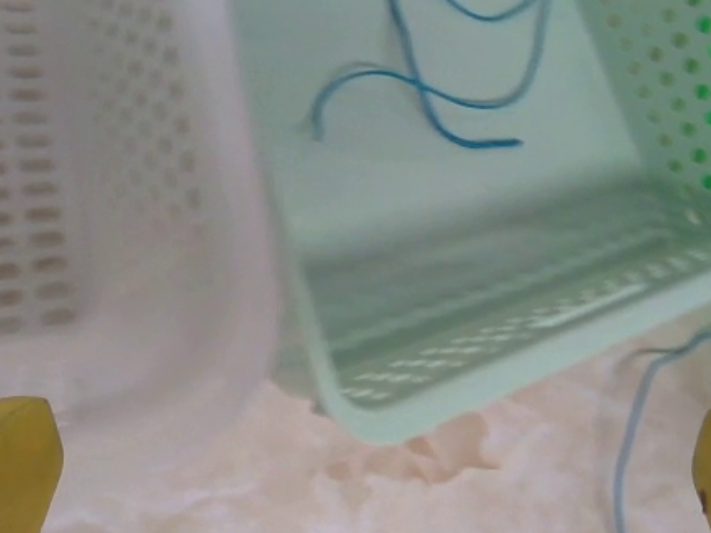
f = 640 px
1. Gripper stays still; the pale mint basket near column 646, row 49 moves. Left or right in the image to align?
Left
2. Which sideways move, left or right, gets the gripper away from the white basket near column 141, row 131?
Right
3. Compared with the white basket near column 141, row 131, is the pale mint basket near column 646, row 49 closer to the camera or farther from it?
Farther
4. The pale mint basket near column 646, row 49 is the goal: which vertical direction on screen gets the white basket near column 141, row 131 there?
Up
